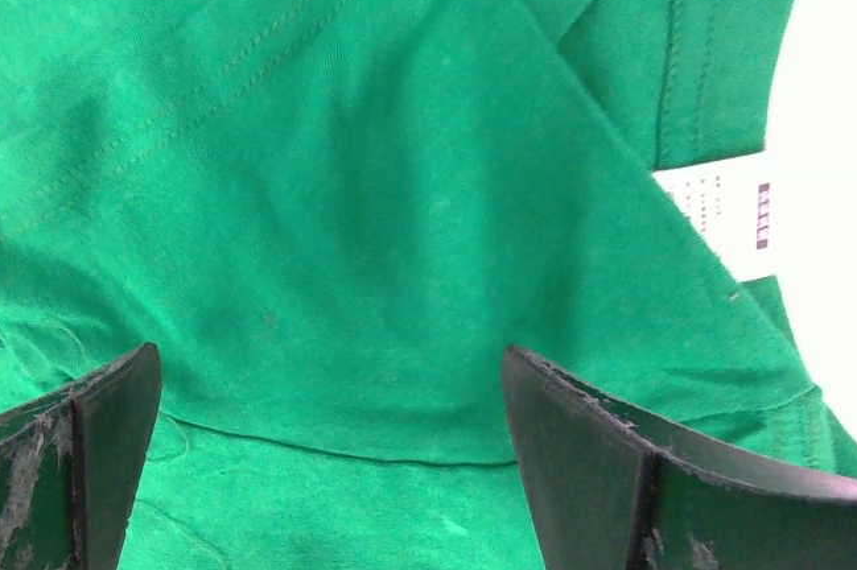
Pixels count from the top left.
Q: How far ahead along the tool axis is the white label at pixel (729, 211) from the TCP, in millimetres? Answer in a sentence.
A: The remaining forward travel before the fingers are even with the white label at pixel (729, 211) is 21 mm.
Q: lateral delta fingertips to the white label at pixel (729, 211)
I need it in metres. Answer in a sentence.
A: The horizontal offset in the image from the tool tip to the white label at pixel (729, 211) is 0.098 m right.
